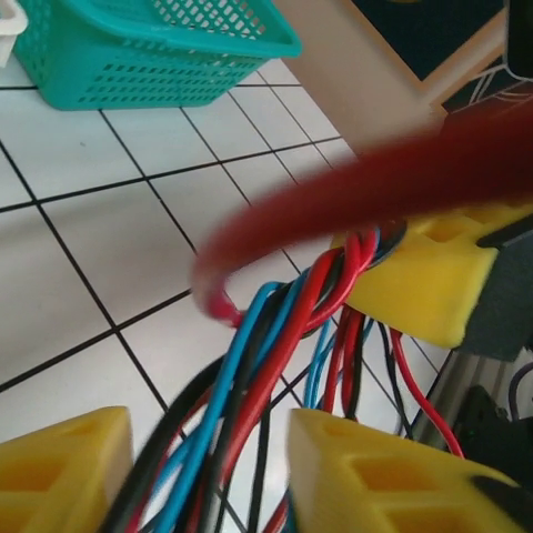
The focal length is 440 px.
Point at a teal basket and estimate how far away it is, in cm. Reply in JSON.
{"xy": [94, 54], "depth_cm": 28.6}
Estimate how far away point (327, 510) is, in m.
0.07
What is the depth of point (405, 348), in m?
0.45
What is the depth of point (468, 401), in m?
0.46
